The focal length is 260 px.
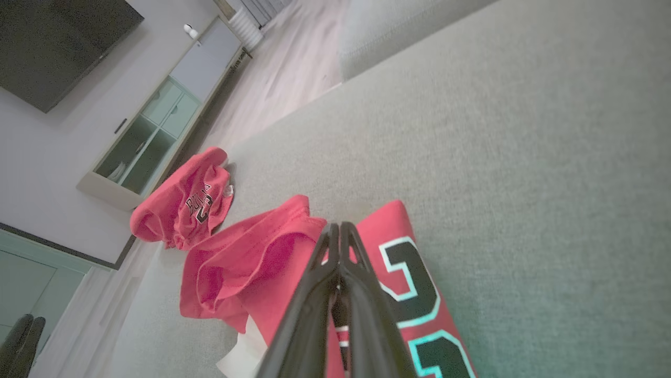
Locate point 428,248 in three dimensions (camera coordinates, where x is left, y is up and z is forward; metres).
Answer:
(-0.060, -0.025, 0.169)

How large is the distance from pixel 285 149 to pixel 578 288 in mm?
333

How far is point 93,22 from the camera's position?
1880 mm

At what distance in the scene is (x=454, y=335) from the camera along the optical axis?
117 millimetres

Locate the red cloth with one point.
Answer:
(251, 262)

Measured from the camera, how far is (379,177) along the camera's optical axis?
22.4 centimetres

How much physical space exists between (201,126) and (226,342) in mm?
2814

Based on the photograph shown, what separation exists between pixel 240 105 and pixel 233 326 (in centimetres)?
225.2

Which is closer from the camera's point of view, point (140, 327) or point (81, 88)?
point (140, 327)

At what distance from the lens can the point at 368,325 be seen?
6.1 cm

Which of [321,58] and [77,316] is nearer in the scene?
[321,58]

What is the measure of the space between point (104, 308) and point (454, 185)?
7.395ft

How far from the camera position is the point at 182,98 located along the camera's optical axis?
2.111 meters

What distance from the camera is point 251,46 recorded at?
2994 mm

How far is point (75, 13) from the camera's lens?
178.6cm

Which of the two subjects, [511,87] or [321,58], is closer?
[511,87]

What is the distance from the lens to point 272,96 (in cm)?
174.8

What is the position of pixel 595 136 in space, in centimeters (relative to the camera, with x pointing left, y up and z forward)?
(-14.8, 4.2, 14.1)
